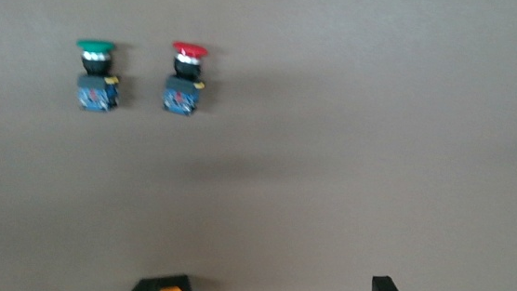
Q: From the camera's view, does putting your hand on the left side of the red cap near (196, 51) and pushing move the red cap near (196, 51) toward the green-capped button near (99, 46)?
A: no
Q: Filling the blank in 'the red cap near (196, 51) is to the ___ of the green-capped button near (99, 46)', which word makes it true, left or right?
A: right
